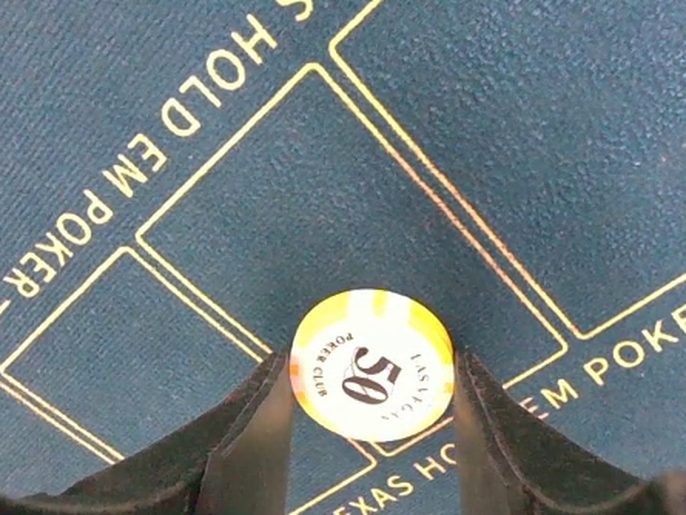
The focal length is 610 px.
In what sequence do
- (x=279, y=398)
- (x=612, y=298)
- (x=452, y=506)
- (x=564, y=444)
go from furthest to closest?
(x=452, y=506) → (x=612, y=298) → (x=279, y=398) → (x=564, y=444)

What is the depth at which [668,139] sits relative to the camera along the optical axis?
0.386 ft

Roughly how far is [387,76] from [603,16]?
4.2 centimetres

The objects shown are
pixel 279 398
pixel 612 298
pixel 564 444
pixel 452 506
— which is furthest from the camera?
pixel 452 506

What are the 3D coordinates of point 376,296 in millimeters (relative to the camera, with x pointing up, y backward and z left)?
(-9, -142, -8)

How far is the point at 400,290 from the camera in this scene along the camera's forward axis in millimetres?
142

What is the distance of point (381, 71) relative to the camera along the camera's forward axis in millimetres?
121

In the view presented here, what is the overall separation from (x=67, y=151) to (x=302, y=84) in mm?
56

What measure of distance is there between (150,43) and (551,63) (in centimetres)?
7.9

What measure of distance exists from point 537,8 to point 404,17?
0.081ft

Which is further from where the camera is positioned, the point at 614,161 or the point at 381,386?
the point at 381,386

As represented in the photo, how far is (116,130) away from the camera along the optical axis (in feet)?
0.444

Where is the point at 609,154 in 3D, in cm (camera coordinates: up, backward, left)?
(2.1, -12.1, -5.5)

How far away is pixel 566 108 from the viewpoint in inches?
4.66

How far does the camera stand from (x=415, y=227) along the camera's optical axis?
0.441ft

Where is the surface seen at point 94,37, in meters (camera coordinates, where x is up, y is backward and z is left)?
(0.044, -0.127, 0.049)

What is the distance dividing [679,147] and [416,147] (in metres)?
0.054

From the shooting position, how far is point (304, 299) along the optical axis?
147 millimetres

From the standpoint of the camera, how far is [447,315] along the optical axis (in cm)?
14.3

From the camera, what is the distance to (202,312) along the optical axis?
0.503 ft

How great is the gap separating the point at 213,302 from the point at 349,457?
0.058m

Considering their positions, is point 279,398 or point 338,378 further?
point 338,378
